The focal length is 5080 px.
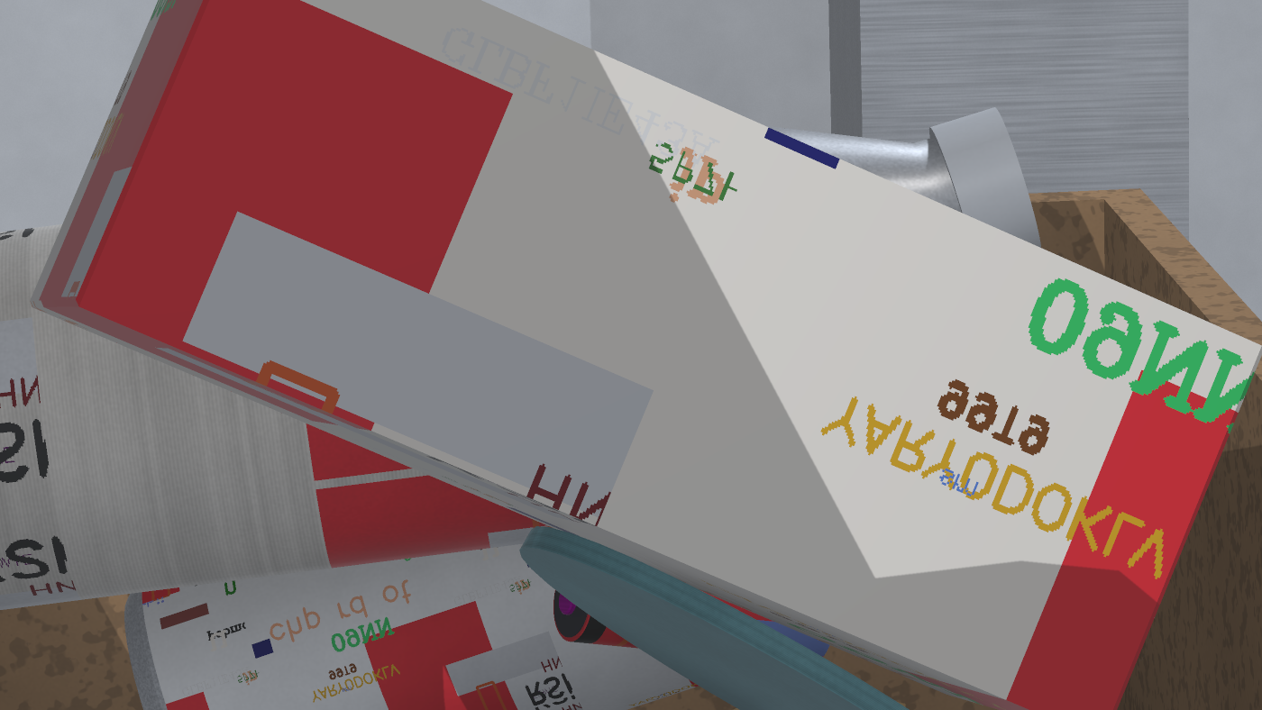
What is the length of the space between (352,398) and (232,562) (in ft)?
0.492

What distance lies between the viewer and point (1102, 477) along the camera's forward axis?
0.758 m

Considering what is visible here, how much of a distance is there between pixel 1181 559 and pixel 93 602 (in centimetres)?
22.5

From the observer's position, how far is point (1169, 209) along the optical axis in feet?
7.830

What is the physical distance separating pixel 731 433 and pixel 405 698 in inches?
7.47

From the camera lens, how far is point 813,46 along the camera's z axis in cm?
308.5

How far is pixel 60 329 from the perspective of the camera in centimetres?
86.5

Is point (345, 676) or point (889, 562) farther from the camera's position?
point (345, 676)

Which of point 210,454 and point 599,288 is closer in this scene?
point 599,288

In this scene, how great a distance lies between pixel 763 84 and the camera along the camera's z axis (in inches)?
121.64

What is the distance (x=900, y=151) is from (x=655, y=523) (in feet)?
0.767

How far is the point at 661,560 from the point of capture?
77.7cm

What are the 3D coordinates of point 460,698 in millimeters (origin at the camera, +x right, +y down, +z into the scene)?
(-31, 62, 922)

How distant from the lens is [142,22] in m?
3.071

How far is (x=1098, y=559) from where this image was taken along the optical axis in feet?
2.486

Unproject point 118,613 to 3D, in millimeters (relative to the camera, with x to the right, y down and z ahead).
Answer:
(-104, 53, 1034)

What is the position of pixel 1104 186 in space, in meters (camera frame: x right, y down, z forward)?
(0.222, -0.079, 2.384)

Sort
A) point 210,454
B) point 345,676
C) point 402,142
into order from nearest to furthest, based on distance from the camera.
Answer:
point 402,142
point 210,454
point 345,676

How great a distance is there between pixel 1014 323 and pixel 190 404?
6.72 inches

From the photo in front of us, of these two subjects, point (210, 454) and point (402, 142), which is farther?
point (210, 454)

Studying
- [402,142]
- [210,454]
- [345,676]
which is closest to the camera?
[402,142]

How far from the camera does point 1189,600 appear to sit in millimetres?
956

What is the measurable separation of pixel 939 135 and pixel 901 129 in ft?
4.648
